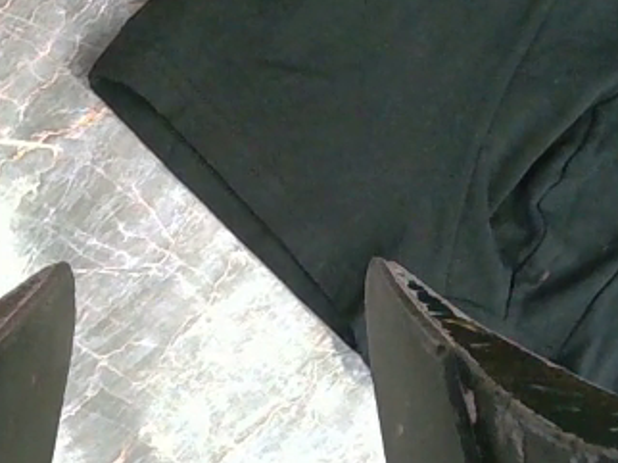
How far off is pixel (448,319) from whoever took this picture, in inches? 4
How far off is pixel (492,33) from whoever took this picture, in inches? 12
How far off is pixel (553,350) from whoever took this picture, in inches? 13
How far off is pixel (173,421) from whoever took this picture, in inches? 11
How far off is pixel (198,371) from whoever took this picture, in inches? 11
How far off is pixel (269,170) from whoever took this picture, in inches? 11
